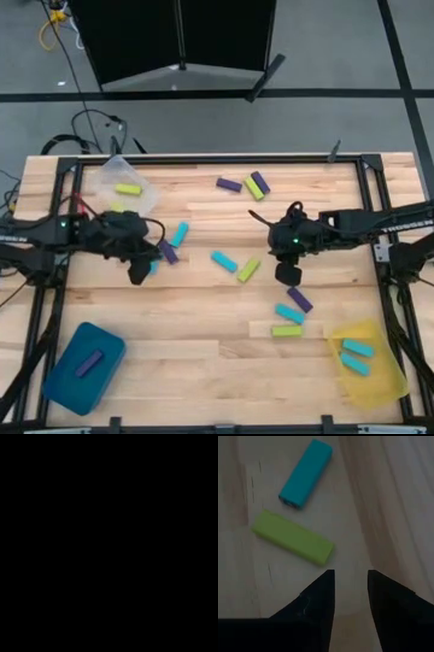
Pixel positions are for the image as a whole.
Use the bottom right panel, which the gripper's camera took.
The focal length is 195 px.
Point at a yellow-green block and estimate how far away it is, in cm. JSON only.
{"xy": [293, 537], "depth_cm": 17.7}
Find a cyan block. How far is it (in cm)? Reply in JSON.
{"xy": [305, 473], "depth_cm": 19.5}
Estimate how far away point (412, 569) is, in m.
0.190
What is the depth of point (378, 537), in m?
0.196
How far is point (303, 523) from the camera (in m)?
0.196
